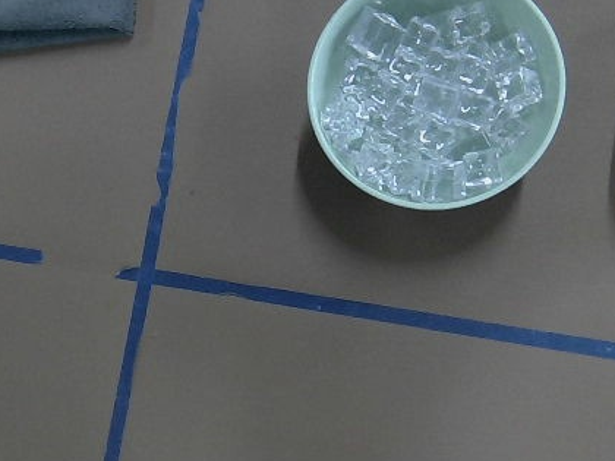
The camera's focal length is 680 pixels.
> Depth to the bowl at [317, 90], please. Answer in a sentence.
It's about 381 mm away.
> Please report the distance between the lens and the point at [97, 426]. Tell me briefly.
Looks like 420 mm.
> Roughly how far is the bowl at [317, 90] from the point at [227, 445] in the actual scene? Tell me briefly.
Around 220 mm.
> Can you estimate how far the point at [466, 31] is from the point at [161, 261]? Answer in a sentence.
It comes to 229 mm.
